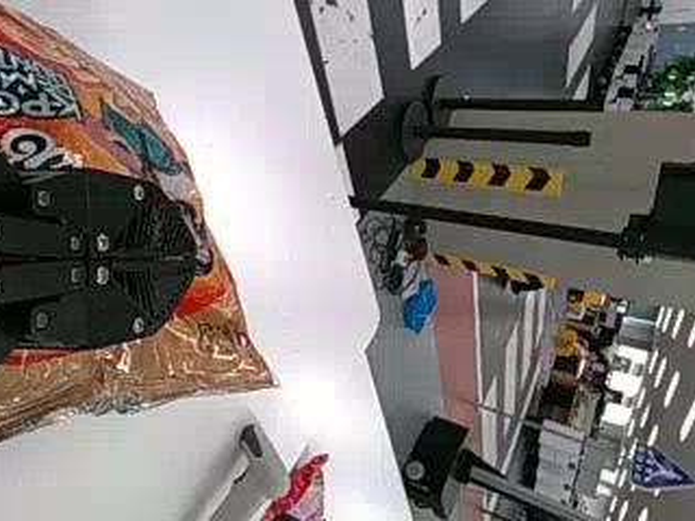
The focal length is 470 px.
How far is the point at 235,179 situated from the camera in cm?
52.5

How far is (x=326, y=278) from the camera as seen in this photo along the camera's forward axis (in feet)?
2.379

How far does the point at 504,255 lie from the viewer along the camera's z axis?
106.09 inches

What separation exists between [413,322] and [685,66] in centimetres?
927.1

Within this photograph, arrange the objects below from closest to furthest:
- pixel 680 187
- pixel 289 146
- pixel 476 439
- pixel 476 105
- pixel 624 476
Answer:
pixel 289 146
pixel 680 187
pixel 476 105
pixel 476 439
pixel 624 476

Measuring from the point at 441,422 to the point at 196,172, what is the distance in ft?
12.064

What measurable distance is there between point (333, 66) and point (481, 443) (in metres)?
5.479

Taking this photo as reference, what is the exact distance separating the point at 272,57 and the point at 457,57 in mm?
2719

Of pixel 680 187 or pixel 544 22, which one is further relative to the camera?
pixel 544 22

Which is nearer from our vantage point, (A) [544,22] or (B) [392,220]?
(B) [392,220]

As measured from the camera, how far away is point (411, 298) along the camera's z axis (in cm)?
294.2

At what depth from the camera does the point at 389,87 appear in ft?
7.542

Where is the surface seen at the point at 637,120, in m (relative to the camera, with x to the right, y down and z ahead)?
(1.578, -0.765, 2.557)

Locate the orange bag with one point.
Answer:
(144, 367)

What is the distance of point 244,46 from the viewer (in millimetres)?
496

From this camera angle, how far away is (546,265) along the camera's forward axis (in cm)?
259.3

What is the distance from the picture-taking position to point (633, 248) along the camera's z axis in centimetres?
143.4

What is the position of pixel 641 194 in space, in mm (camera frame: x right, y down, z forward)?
(1353, -305, 2163)
